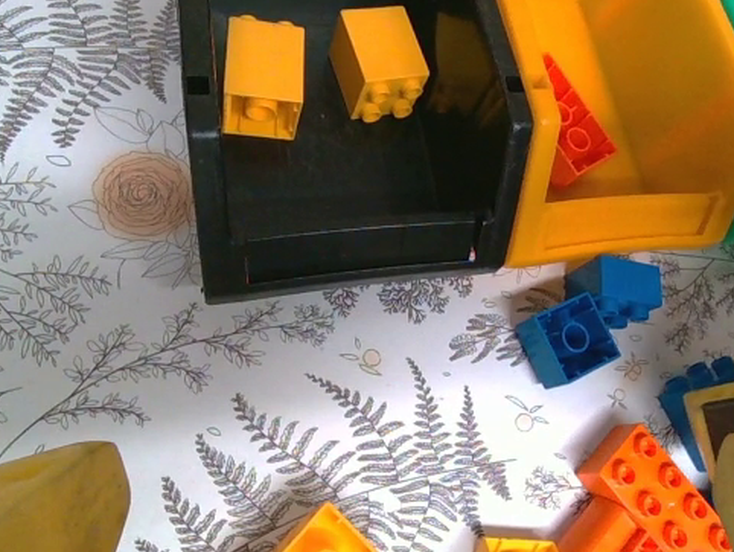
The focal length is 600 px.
Q: Which is nearer in depth, the point at [6, 324] or the black bin located at [207, 110]?
a) the black bin located at [207, 110] b) the point at [6, 324]
A: a)
Q: How much distance separates the camera from the point at [111, 11]?
a) 509 millimeters b) 943 millimeters c) 274 millimeters
A: c)
Q: So how far away from us is the point at [282, 420] in this picture?
a) 111 millimeters b) 238 millimeters
A: b)
Q: So how far is the point at [86, 281] from the point at [282, 420]?
a) 144 millimeters b) 93 millimeters c) 222 millimeters d) 341 millimeters
A: b)
Q: please estimate depth for the point at [124, 391]
a) 229 millimeters b) 325 millimeters
A: a)
Q: is the camera less than 100 millimeters away from the point at [398, 467]
a) No b) Yes
A: a)
Q: Range to the point at [495, 227]?
a) 802 millimeters b) 232 millimeters c) 431 millimeters d) 1491 millimeters
A: b)
